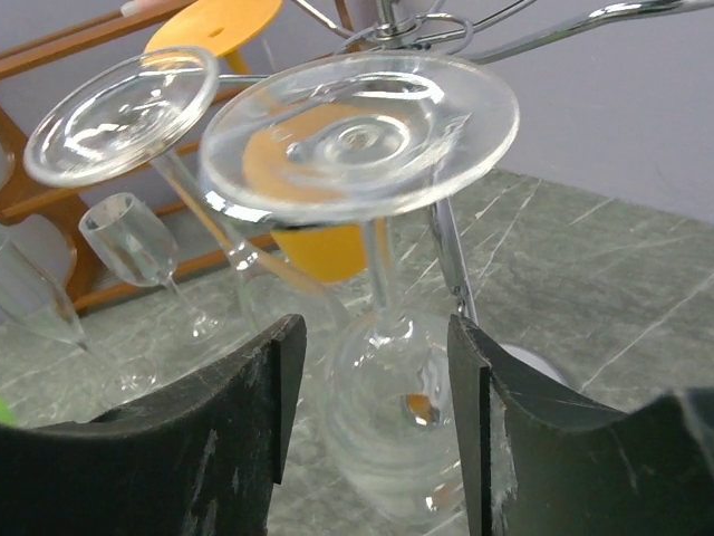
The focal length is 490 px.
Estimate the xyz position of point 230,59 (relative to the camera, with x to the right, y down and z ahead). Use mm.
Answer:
(-61, -102, 240)

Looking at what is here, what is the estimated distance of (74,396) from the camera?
1.914ft

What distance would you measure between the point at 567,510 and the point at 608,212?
53.9 centimetres

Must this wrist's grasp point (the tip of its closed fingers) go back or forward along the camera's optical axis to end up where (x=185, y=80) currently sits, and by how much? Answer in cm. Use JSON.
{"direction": "forward", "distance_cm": 2.3}

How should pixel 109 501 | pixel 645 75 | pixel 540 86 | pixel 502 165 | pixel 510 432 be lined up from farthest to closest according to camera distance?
1. pixel 502 165
2. pixel 540 86
3. pixel 645 75
4. pixel 510 432
5. pixel 109 501

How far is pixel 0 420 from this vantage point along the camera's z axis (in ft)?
1.391

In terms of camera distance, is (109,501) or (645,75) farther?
(645,75)

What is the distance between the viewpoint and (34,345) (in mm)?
680

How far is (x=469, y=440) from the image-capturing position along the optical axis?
0.364 feet

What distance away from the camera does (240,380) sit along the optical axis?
97mm

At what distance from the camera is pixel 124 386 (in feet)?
1.865

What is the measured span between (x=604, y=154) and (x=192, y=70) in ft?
1.574

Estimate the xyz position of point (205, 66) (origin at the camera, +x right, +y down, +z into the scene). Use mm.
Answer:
(-52, -70, 172)

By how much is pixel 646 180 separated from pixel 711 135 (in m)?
0.085

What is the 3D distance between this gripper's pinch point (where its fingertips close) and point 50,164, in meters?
0.114

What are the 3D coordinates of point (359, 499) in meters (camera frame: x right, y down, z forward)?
(0.003, 0.187, 0.392)

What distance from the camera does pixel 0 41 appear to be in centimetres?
65.0

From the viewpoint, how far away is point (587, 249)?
497 millimetres

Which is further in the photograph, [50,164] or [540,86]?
[540,86]

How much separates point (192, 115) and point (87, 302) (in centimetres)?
61.6

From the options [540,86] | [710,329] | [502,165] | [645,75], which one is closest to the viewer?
[710,329]

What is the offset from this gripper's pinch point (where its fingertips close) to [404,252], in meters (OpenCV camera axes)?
(0.052, -0.036, 0.432)

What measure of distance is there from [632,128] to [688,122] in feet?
0.179

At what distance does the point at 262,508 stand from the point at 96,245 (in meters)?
0.443

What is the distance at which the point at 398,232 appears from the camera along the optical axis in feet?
1.999

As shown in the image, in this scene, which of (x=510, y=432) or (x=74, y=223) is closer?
(x=510, y=432)

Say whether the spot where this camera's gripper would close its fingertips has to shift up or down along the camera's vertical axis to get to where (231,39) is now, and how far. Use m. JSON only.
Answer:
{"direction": "up", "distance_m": 0.122}
